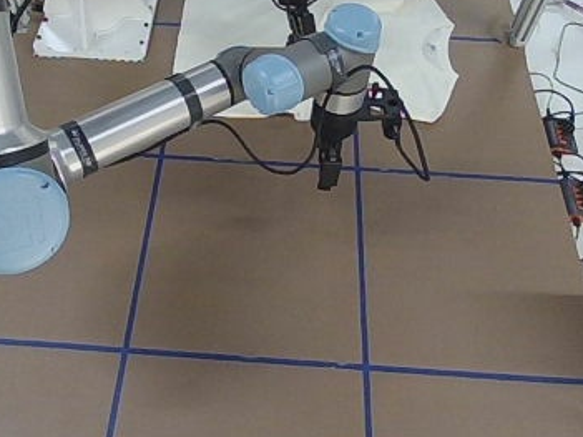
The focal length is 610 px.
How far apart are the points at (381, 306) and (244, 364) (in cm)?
25.7
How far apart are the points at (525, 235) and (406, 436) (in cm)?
45.1
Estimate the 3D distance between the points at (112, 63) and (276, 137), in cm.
42.3
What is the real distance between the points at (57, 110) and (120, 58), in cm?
19.8
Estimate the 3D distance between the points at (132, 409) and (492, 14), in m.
1.22
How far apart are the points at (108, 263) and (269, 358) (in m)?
0.34
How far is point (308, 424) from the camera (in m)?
0.95
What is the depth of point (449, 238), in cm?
114.6
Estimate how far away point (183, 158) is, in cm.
124.8
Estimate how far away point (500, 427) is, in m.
0.95
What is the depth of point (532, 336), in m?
1.03
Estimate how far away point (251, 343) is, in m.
1.03
